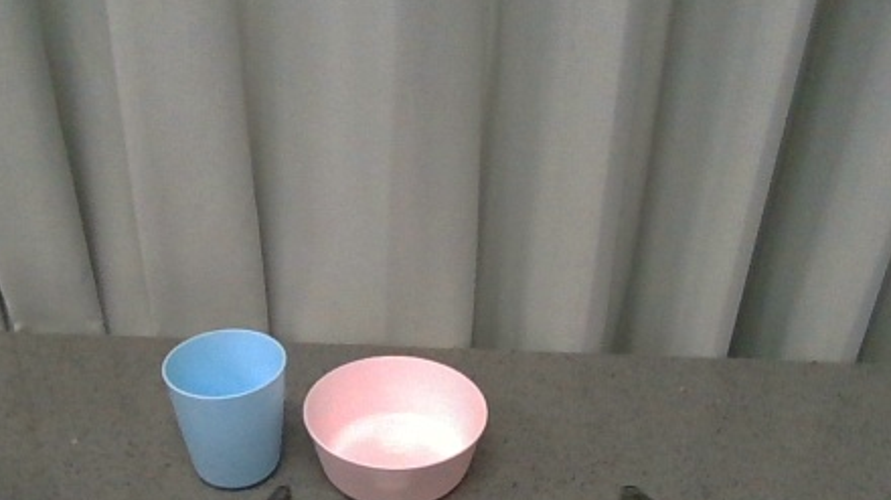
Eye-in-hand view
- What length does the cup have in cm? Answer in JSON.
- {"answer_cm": 10}
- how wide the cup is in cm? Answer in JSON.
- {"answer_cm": 7}
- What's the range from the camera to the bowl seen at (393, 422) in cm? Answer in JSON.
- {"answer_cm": 58}
